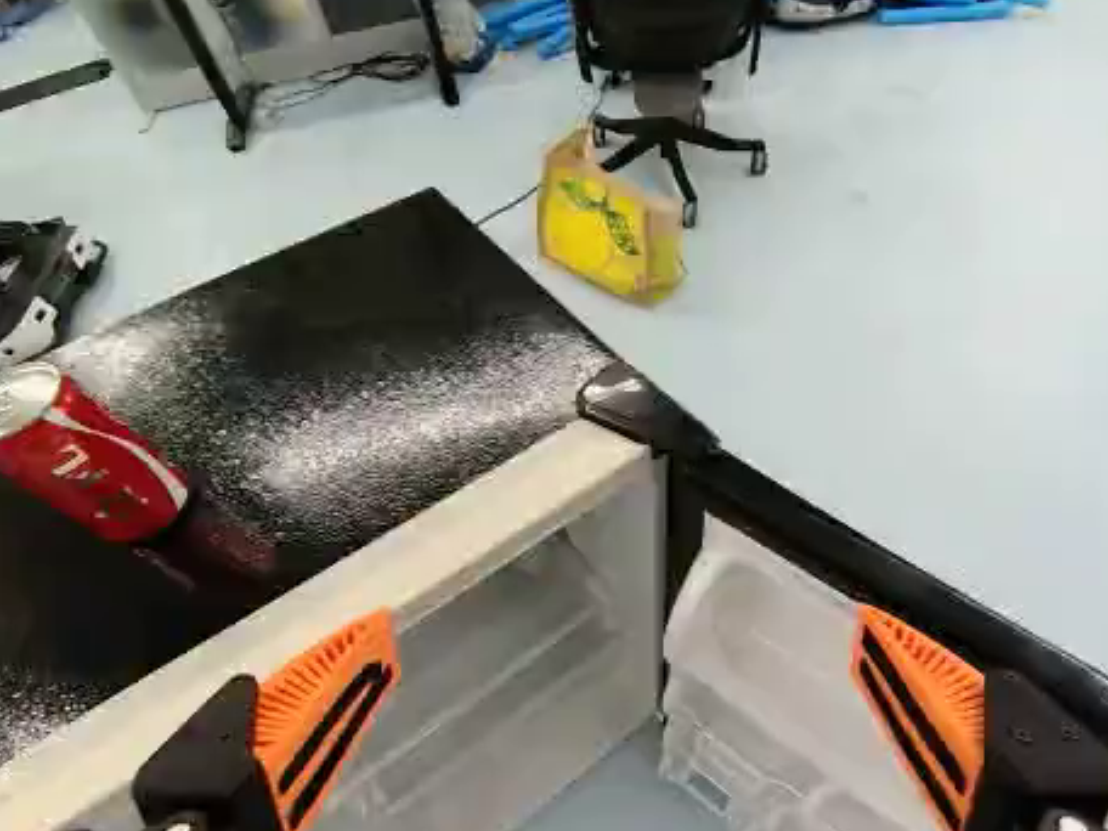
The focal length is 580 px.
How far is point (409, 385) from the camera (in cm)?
42.3
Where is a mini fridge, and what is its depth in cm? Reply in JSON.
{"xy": [475, 528], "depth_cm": 34.8}
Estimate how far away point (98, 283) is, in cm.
186.3
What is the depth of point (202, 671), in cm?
31.1
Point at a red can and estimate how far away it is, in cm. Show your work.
Pixel: (74, 455)
Endpoints: (37, 497), (110, 413)
Size in the image = √((110 - 37)² + (497 - 413)²) = 111 px
Actual size ≈ 5.9 cm
Distance from the camera = focal length · actual size / size in the image = 580 · 5.9 / 111 = 30.8 cm
